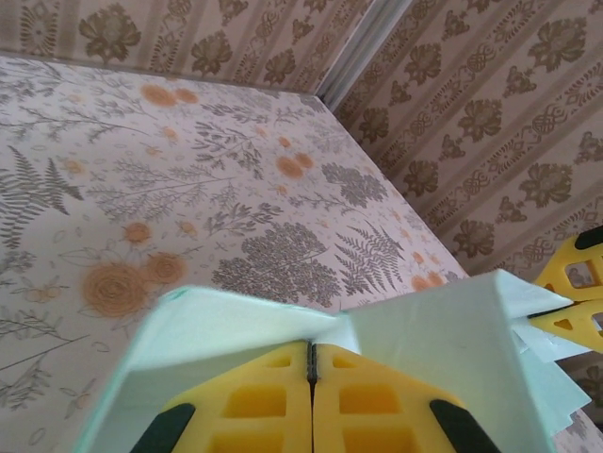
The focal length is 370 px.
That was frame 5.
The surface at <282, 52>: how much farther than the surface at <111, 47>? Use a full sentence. With the surface at <111, 47> set to zero depth, the surface at <282, 52> sits at 16.9 cm.
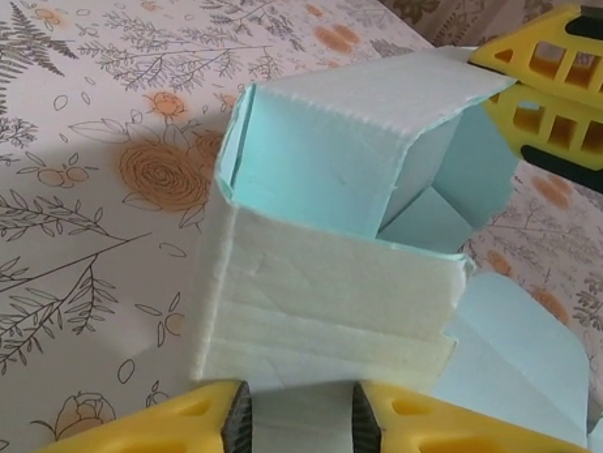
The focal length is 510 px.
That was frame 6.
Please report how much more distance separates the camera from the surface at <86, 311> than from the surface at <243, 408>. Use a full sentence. With the surface at <243, 408> set to zero depth, the surface at <86, 311> sits at 8.0 cm.
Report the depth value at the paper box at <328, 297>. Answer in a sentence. The distance between the camera and the paper box at <328, 297> comes out to 7.9 cm.
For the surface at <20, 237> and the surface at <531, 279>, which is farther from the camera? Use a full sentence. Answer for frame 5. Of the surface at <20, 237> and the surface at <531, 279>, the one farther from the camera is the surface at <531, 279>.
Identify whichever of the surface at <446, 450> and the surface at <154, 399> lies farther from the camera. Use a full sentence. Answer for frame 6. Comparing the surface at <154, 399> and the surface at <446, 450>, the more distant object is the surface at <154, 399>.
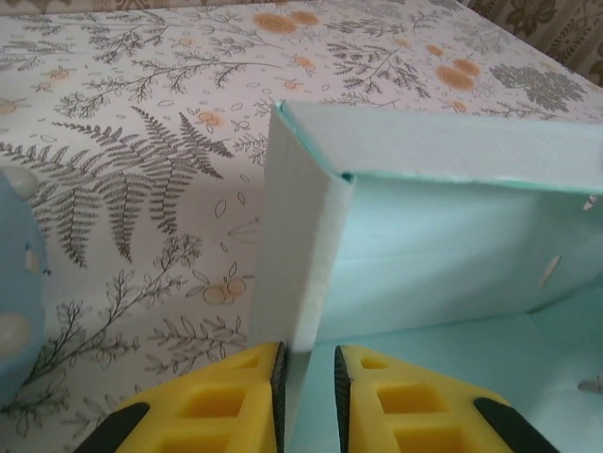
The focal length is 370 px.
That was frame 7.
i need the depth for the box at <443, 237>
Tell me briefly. The box at <443, 237> sits 14.1 cm from the camera.
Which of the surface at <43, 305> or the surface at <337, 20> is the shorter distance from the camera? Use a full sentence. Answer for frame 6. Of the surface at <337, 20> and the surface at <43, 305>, the one nearer the lens is the surface at <43, 305>.
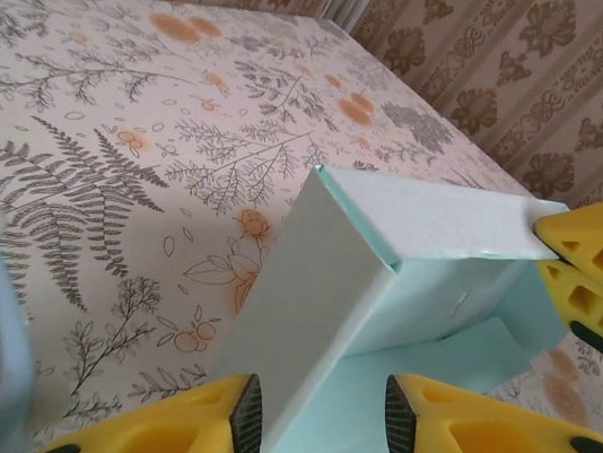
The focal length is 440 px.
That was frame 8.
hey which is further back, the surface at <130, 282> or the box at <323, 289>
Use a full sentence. In this photo, of the surface at <130, 282> and the box at <323, 289>, the more distant one is the surface at <130, 282>.
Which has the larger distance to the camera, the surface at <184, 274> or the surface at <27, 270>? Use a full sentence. Between the surface at <184, 274> and the surface at <27, 270>, the one lying at greater depth is the surface at <184, 274>.
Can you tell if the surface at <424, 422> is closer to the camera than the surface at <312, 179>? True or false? true
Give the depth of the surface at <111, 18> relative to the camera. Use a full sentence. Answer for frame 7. The photo places the surface at <111, 18> at a depth of 28.2 cm.
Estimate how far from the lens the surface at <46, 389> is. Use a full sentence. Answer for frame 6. The estimated depth of the surface at <46, 389> from the camera is 14.3 cm.
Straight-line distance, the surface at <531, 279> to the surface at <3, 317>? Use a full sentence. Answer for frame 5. The straight-line distance between the surface at <531, 279> and the surface at <3, 317> is 64.5 cm.
